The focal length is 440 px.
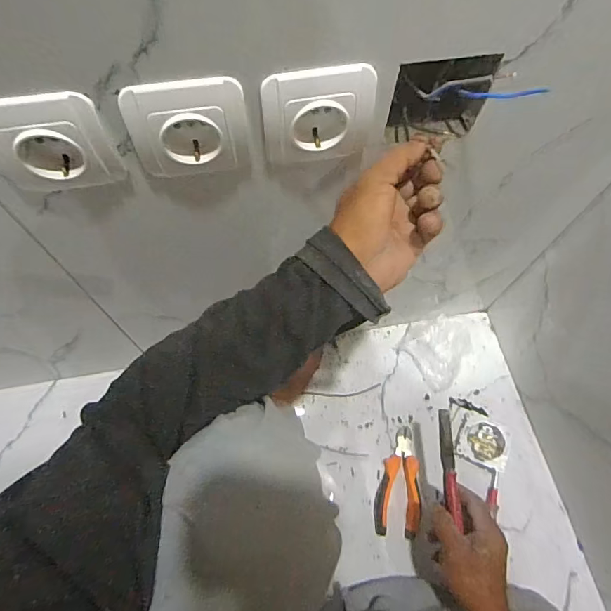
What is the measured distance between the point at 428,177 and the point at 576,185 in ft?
0.745

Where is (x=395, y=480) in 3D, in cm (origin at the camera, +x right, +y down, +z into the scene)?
(13.3, 25.9, 64.8)

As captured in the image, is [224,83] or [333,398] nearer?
[224,83]

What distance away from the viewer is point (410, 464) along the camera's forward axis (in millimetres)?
656

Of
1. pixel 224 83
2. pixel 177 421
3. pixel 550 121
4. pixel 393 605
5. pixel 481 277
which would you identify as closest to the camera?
pixel 224 83

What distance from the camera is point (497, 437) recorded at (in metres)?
0.667

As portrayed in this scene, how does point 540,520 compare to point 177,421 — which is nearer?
point 177,421

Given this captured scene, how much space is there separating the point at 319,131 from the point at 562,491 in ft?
2.080

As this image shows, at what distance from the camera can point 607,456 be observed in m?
0.547

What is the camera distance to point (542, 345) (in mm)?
643

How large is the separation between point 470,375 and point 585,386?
0.192 meters

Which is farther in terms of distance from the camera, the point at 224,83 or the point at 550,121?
the point at 550,121

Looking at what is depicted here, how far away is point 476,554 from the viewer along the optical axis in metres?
0.461

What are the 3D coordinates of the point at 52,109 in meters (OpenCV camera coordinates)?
(-0.157, -0.122, 0.271)

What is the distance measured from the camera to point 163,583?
0.761 ft

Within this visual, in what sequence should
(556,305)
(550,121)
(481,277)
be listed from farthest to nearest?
(481,277)
(556,305)
(550,121)

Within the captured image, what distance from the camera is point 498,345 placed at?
0.756 metres

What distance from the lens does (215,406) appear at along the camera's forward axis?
12.76 inches

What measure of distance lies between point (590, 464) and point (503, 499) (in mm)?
142

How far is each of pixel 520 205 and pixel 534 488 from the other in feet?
1.462

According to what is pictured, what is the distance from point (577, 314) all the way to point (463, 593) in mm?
356

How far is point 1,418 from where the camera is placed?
2.499 feet

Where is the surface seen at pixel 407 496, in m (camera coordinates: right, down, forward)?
(0.151, 0.282, 0.647)
